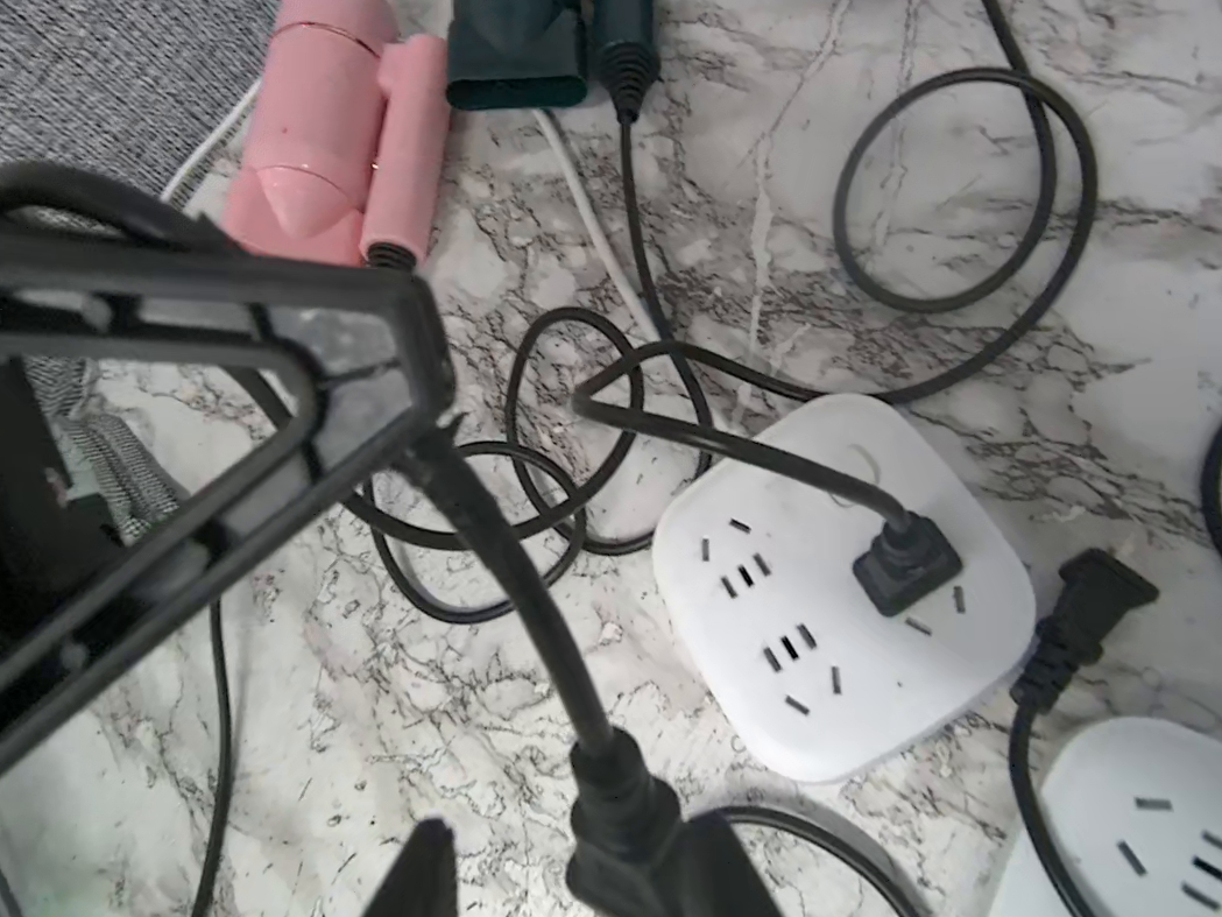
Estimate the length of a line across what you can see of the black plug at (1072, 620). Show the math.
Physical size ≈ 4.3 cm
Edge pixels: (1016, 680), (1125, 565)
Size in pixels = √((1125 − 1016)² + (680 − 565)²) = 158 px
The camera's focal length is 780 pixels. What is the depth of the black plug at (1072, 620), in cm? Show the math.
Depth = focal length × physical size ÷ size in pixels = 780 × 4.3 ÷ 158 = 21.2 cm
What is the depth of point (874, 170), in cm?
32.6
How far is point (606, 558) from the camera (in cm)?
31.2
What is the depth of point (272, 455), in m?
0.09
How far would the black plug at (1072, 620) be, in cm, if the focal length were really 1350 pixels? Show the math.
Depth = focal length × physical size ÷ size in pixels = 1350 × 4.3 ÷ 158 = 36.7 cm
